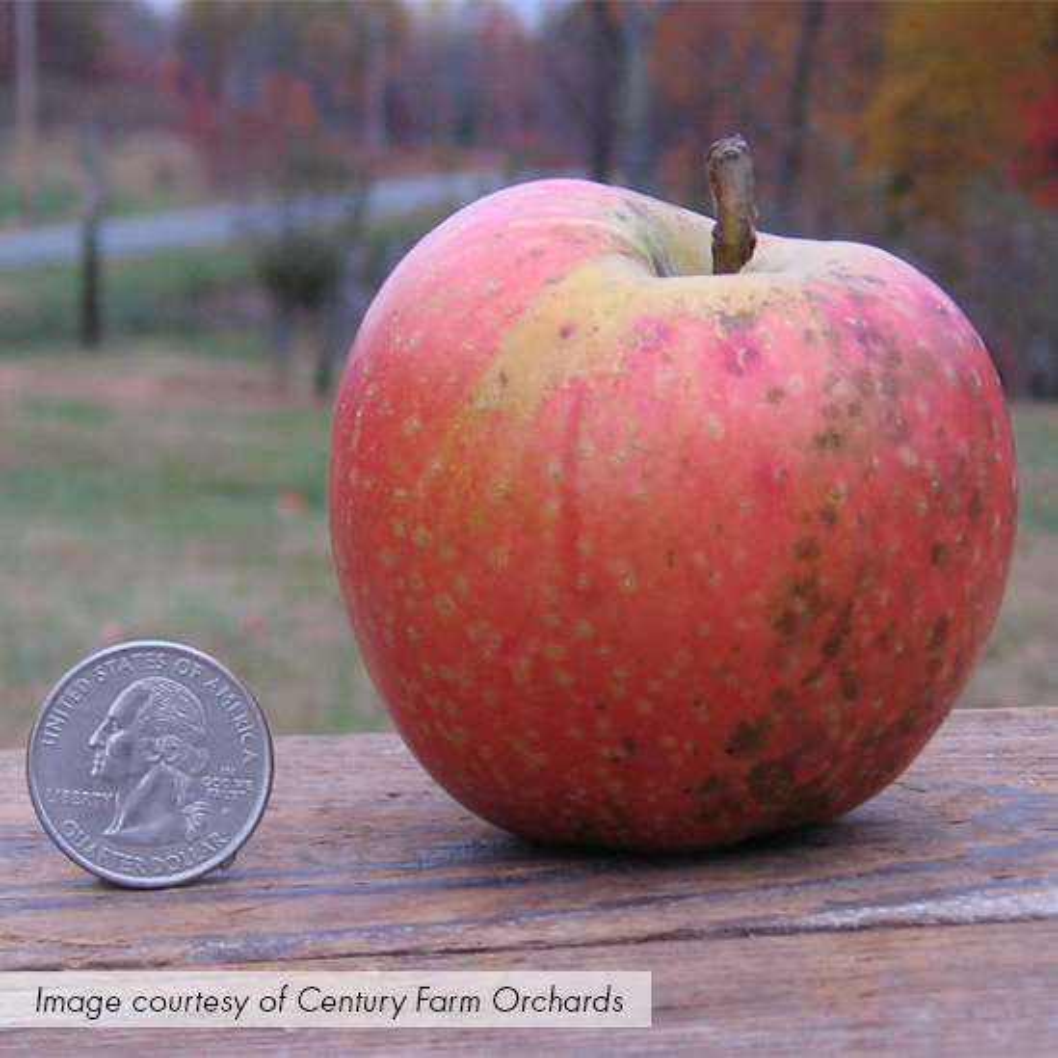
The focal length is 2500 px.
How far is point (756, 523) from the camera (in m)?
0.239
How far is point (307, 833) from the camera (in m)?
0.273
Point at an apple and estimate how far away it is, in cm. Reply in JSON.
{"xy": [663, 515], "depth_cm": 23.9}
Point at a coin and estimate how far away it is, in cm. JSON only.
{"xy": [149, 764], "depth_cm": 25.4}
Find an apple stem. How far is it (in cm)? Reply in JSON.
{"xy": [733, 205], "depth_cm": 26.0}
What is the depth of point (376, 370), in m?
0.256
